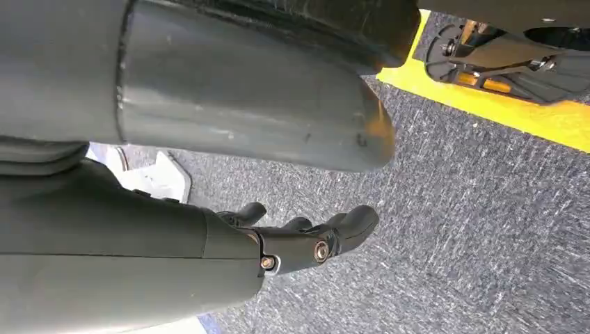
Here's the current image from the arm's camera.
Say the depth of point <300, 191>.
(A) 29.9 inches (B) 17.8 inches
(A) 29.9 inches

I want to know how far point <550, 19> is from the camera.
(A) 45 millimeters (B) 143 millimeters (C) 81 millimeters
(B) 143 millimeters

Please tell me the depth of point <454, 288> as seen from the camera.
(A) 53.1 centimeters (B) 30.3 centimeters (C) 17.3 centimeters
(A) 53.1 centimeters

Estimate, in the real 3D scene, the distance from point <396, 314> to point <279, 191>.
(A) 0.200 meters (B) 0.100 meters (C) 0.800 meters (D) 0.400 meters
(D) 0.400 meters

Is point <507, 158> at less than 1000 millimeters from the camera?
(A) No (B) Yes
(B) Yes

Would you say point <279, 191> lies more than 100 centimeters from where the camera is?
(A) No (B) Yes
(A) No

